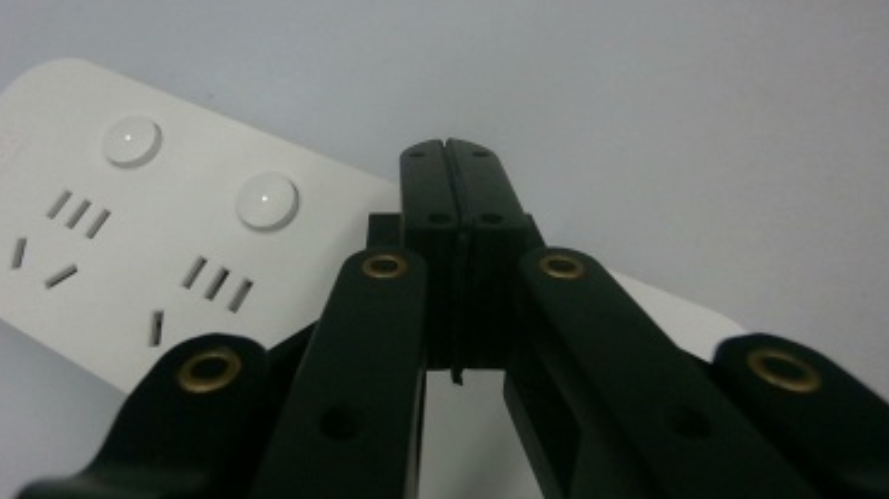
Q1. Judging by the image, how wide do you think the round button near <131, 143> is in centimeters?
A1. 1.5 cm

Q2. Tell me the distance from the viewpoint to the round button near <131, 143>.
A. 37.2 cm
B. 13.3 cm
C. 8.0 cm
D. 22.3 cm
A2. B.

